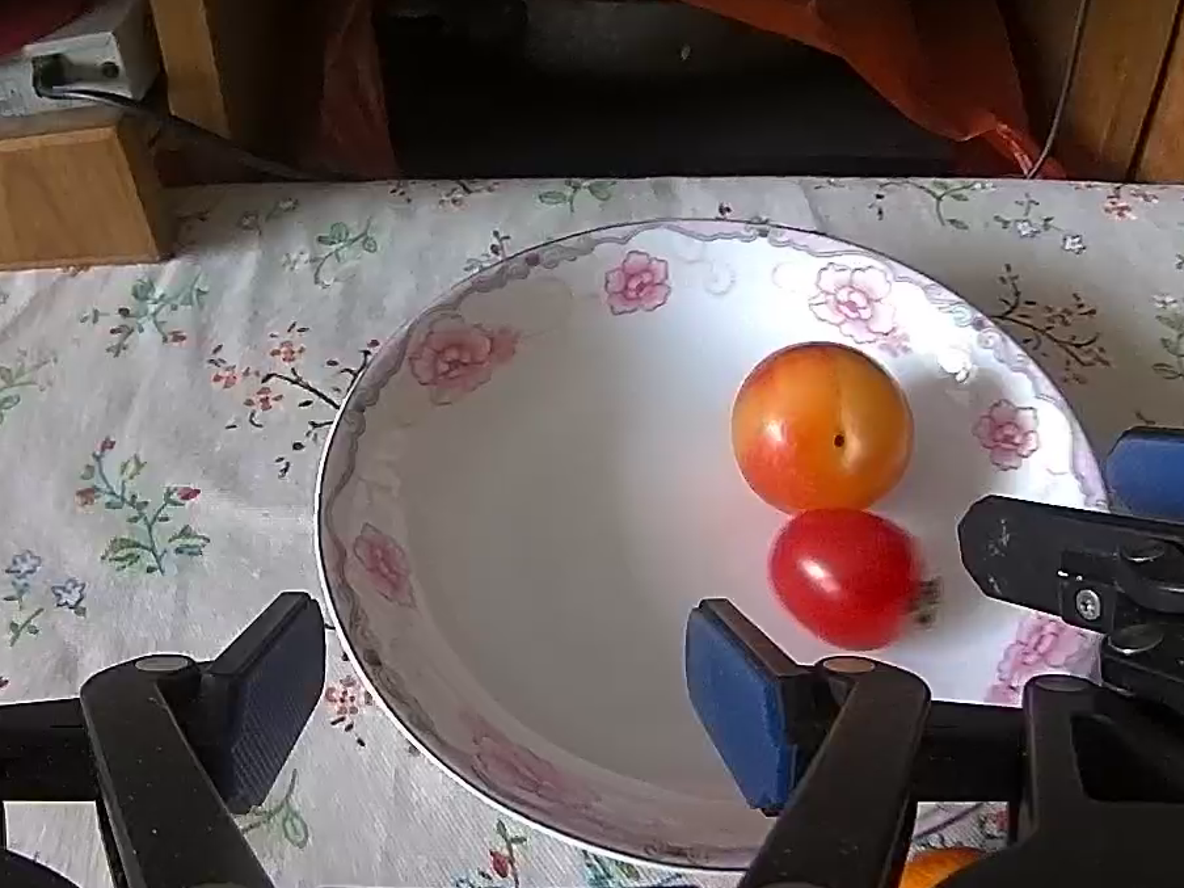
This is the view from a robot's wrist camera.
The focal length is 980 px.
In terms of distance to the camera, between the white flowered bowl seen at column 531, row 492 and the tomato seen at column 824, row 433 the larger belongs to the white flowered bowl.
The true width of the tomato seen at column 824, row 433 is 42 mm.
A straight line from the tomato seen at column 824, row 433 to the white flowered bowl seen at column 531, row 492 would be 75 mm long.
